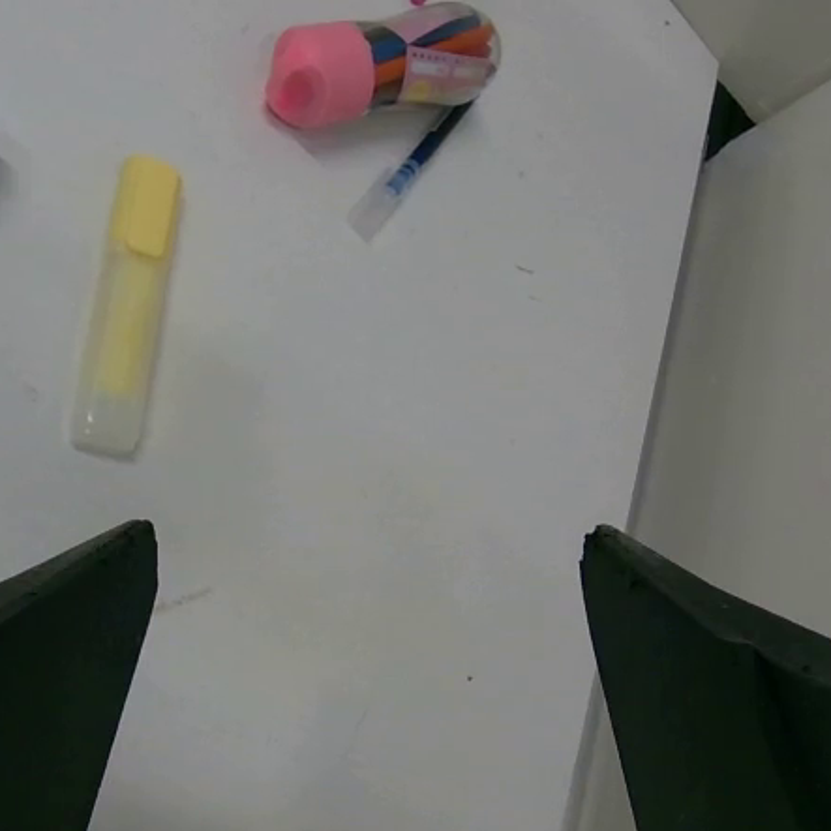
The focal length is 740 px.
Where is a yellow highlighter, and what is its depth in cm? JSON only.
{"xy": [126, 310], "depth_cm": 26.8}
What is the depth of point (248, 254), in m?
0.309
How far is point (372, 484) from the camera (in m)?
0.321
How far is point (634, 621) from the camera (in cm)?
11.6
